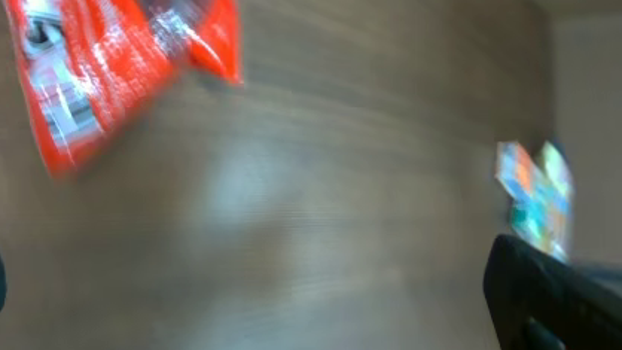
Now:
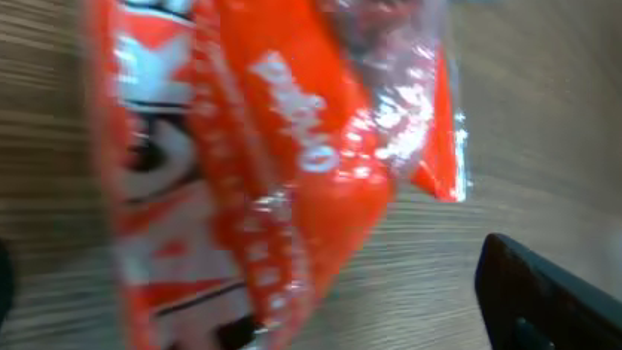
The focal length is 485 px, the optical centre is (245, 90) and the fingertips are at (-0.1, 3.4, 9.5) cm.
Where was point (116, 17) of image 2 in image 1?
out of view
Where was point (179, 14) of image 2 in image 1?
out of view
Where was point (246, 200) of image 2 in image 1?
[84, 56]
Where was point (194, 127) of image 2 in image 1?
[63, 25]
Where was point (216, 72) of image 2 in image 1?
[74, 2]
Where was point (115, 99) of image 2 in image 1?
[21, 10]
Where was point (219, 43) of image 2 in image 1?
out of view
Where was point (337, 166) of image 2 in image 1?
[130, 42]
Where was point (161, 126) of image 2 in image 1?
[46, 25]
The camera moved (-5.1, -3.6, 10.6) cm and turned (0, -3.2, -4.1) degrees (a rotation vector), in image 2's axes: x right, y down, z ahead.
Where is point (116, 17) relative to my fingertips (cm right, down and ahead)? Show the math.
In image 1: out of view, so can't triangulate
Depth by eye ≈ 8.6 cm
Right of the camera = (x - centre x) * depth / focal length = (116 - 245) * 8.6 / 485 = -2.3 cm
Down from the camera = (y - centre y) * depth / focal length = (17 - 90) * 8.6 / 485 = -1.3 cm
Offset = (right, down, depth) - fingertips = (-2.3, -1.3, 8.6) - (-0.1, 3.4, 9.5) = (-2.2, -4.7, -0.9) cm
Between the fingers? no
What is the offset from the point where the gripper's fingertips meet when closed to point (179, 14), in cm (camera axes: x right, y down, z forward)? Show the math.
In image 1: out of view, so can't triangulate
Depth by eye ≈ 9.4 cm
Right of the camera = (x - centre x) * depth / focal length = (179 - 245) * 9.4 / 485 = -1.3 cm
Down from the camera = (y - centre y) * depth / focal length = (14 - 90) * 9.4 / 485 = -1.5 cm
Offset = (right, down, depth) - fingertips = (-1.3, -1.5, 9.4) - (-0.1, 3.4, 9.5) = (-1.2, -4.9, -0.1) cm
Between the fingers? no
